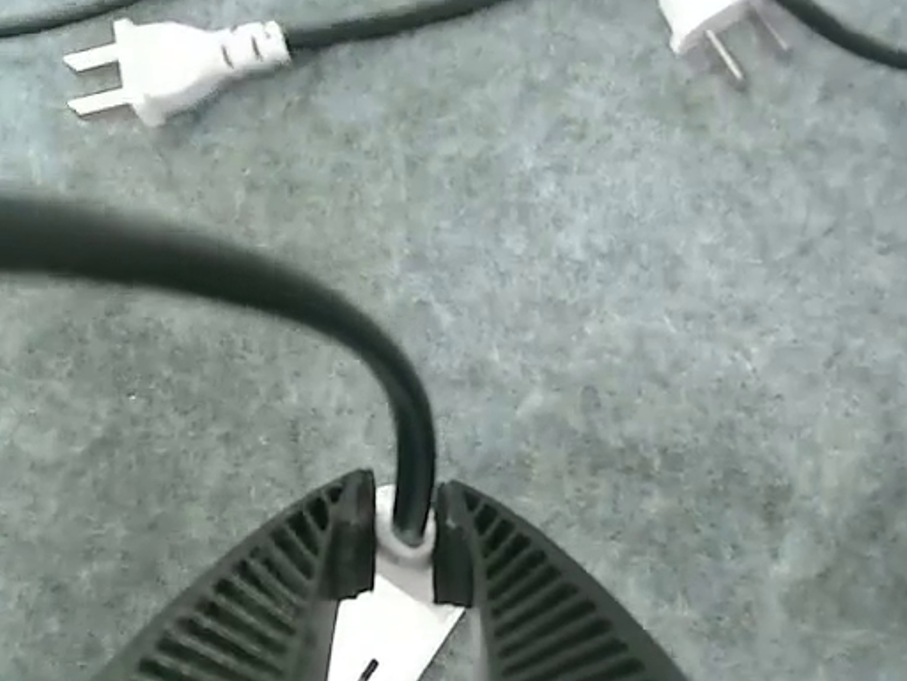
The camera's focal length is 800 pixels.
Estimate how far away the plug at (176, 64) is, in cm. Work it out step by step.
Physical span ≈ 2.1 cm
Edge pixels: (176, 112), (177, 24)
Span in pixels = √((177 - 176)² + (112 - 24)²) = 88 px
Depth = focal length · physical span / span in pixels = 800 · 2.1 / 88 = 19.1 cm
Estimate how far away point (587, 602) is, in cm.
9.8
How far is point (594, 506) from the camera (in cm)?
17.9
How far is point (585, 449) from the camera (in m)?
0.181
